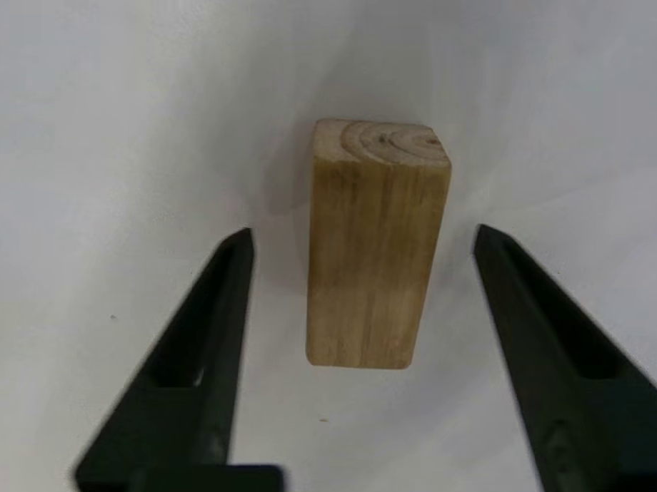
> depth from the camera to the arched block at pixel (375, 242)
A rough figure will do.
The arched block at pixel (375, 242) sits about 10 centimetres away.
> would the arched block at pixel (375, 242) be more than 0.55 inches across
yes
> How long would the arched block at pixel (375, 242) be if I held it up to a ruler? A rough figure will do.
It comes to about 6 centimetres.
